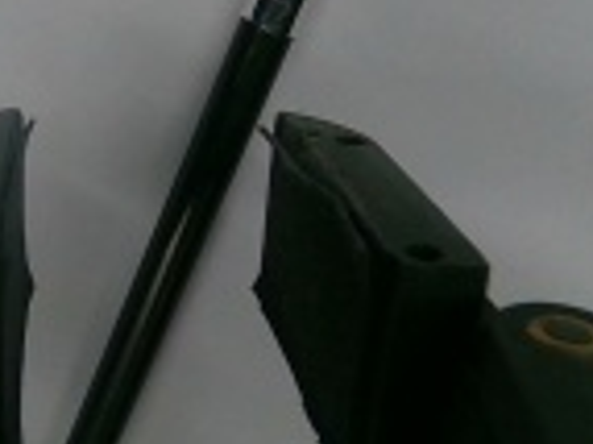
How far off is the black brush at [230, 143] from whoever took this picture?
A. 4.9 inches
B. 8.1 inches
A. 4.9 inches
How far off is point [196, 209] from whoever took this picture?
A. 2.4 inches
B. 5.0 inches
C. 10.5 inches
B. 5.0 inches
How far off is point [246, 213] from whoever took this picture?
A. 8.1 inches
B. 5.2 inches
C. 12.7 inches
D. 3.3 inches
B. 5.2 inches
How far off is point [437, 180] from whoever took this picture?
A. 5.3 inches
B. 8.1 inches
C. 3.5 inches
A. 5.3 inches
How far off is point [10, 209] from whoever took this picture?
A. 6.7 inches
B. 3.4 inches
B. 3.4 inches
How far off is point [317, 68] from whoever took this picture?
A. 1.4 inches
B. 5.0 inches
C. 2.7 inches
B. 5.0 inches
